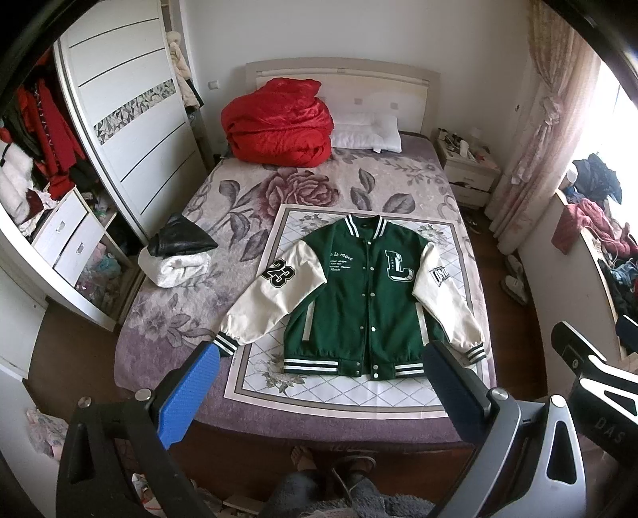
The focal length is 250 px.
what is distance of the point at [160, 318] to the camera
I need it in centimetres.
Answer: It's roughly 79.0 centimetres from the lens.
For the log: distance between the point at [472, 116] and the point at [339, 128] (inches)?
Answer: Close to 44.5 inches.
